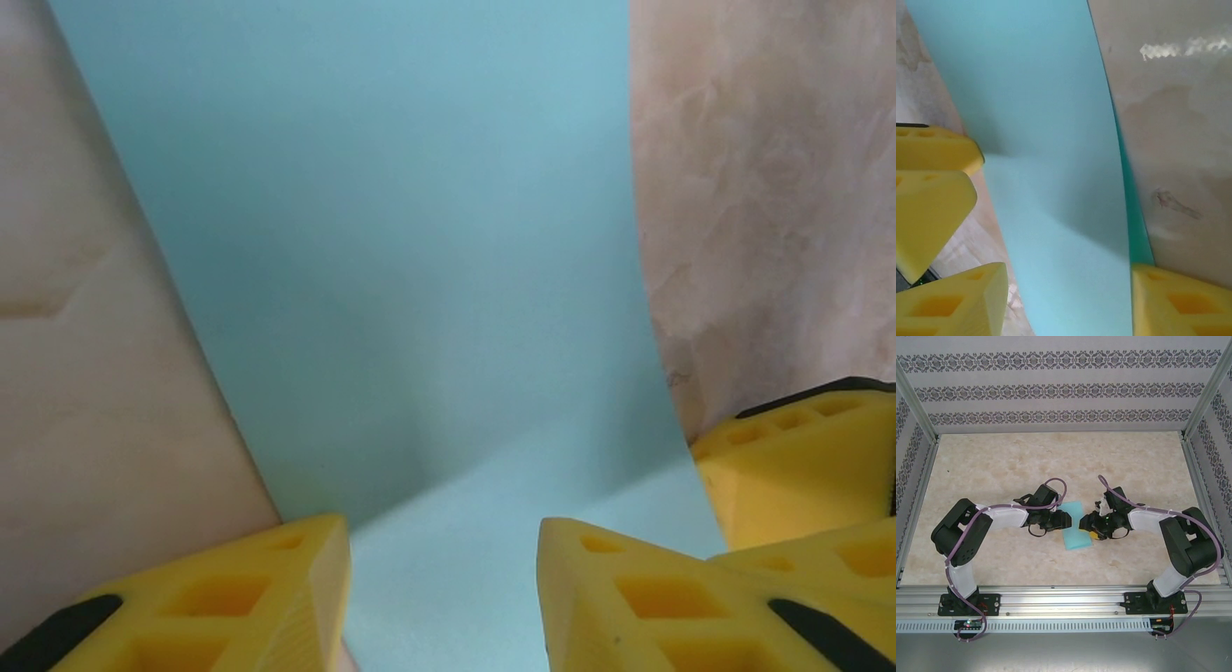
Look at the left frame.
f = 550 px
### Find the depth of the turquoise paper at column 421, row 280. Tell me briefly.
0.094 m, roughly.

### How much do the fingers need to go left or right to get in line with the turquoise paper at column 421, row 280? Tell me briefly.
0.004 m to the left, more or less.

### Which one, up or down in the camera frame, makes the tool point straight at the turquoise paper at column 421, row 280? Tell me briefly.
The gripper should go up.

